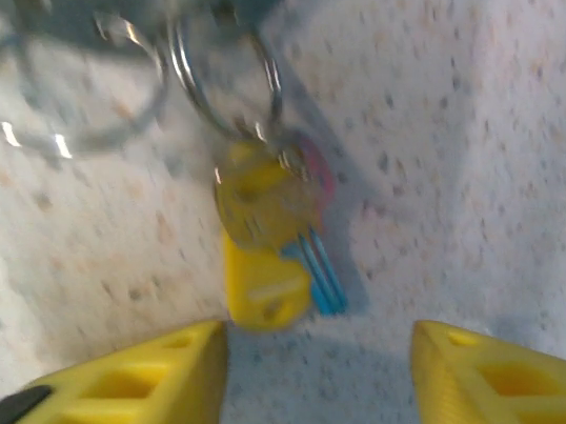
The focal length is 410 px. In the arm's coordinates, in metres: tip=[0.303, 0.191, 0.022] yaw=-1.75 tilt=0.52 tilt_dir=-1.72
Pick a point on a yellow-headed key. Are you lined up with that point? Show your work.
Yellow-headed key: at (259, 283)
Spot straight below the gripper: (299, 315)
Gap right in the image ≈ -0.009 m
Gap up in the image ≈ 0.014 m
Image right, in the arm's axes = (cos(yaw), sin(yaw)) = (cos(-1.75), sin(-1.75)) = (-0.178, -0.984)
Image up, in the arm's axes = (-sin(yaw), cos(yaw)) = (0.984, -0.178)
Move = gap right · image right + gap up · image up = -0.009 · (-0.178, -0.984) + 0.014 · (0.984, -0.178) = (0.015, 0.006) m
Target = tip + move = (0.303, 0.191) + (0.015, 0.006) = (0.318, 0.197) m
Distance to move = √(0.015² + 0.006²) = 0.016 m
Lined up (within 0.02 m)? 0.016 < 0.02, so yes
